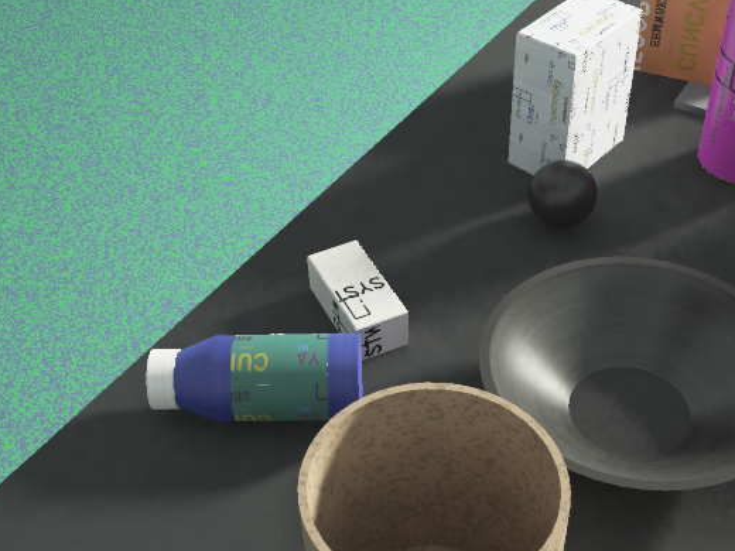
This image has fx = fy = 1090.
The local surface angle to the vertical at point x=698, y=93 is 90 degrees.
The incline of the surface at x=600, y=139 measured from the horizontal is 90 degrees.
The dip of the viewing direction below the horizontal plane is 42 degrees.
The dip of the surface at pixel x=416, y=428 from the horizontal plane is 90 degrees.
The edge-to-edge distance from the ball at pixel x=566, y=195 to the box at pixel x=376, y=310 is 4 inches.
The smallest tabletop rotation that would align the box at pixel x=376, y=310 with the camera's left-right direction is 65 degrees.
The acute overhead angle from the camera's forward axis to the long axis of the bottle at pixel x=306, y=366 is 87 degrees.
